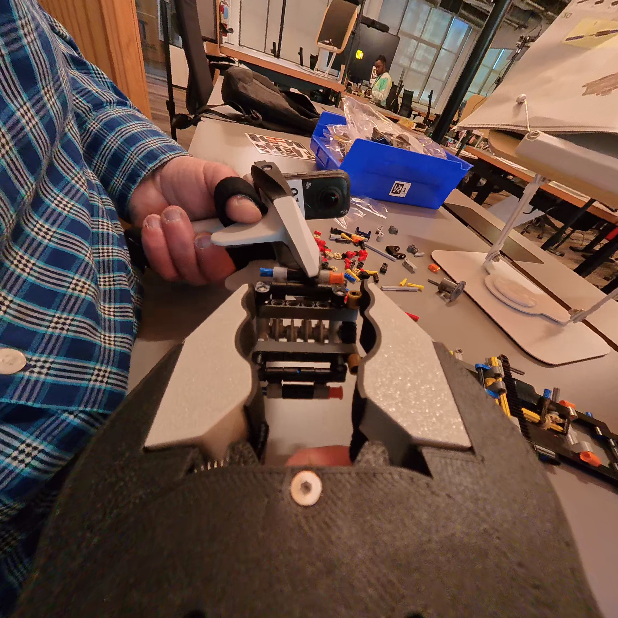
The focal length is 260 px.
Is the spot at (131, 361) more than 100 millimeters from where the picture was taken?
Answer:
yep
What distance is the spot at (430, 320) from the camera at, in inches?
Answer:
11.9 inches
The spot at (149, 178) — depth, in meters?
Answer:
0.217 meters
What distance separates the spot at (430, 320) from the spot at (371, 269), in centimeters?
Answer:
10.1 centimeters
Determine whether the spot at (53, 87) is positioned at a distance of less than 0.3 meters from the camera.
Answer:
yep
